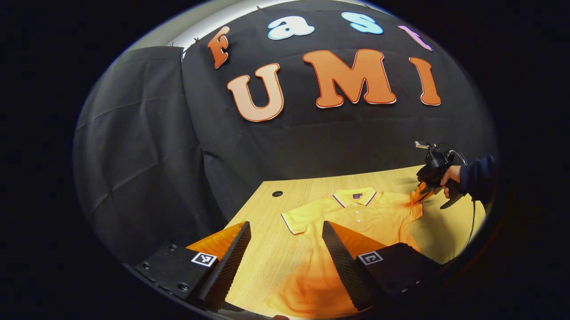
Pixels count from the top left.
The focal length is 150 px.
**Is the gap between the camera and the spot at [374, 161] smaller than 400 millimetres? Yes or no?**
no

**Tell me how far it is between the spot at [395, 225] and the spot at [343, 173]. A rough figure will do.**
~437 millimetres

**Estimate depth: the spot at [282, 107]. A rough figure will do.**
640 millimetres from the camera.

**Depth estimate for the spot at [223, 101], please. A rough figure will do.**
713 millimetres, roughly.

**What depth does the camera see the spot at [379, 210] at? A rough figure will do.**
About 380 millimetres from the camera.

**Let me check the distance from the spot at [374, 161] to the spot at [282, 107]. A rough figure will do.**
My estimate is 547 millimetres.

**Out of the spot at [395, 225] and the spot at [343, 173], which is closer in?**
It looks like the spot at [395, 225] is nearer.

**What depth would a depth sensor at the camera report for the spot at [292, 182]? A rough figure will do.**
I'd say 779 millimetres.

